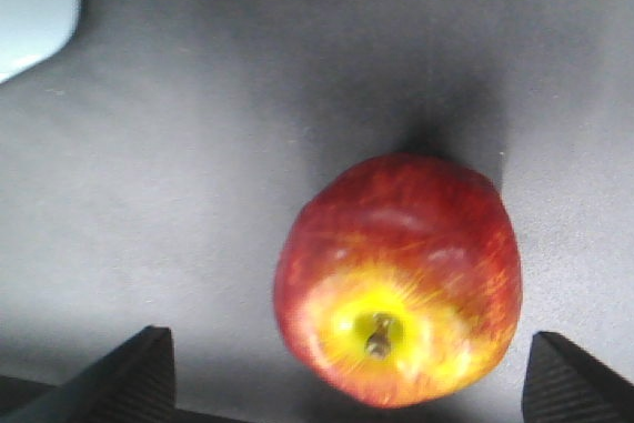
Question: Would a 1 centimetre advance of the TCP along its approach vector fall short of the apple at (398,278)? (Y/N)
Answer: Y

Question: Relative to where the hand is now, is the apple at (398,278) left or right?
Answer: Confirmed: right.

